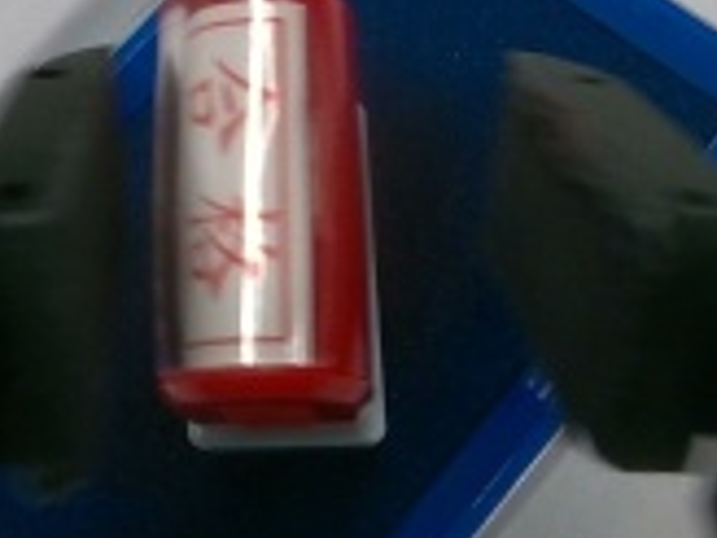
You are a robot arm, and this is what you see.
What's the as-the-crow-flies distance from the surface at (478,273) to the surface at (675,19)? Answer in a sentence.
The surface at (675,19) lies at a distance from the surface at (478,273) of about 0.047 meters.
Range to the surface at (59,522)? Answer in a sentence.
From where the picture was taken, the surface at (59,522) is about 0.124 meters away.
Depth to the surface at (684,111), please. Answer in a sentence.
The surface at (684,111) has a depth from the camera of 0.138 meters.
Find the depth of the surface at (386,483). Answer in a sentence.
In camera coordinates, the surface at (386,483) has a depth of 0.126 meters.
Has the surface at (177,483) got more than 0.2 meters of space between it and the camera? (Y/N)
N
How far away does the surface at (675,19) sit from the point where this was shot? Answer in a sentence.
The surface at (675,19) is at a depth of 0.139 meters.
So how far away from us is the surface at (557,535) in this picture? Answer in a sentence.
Measured from the camera, the surface at (557,535) is 0.139 meters away.
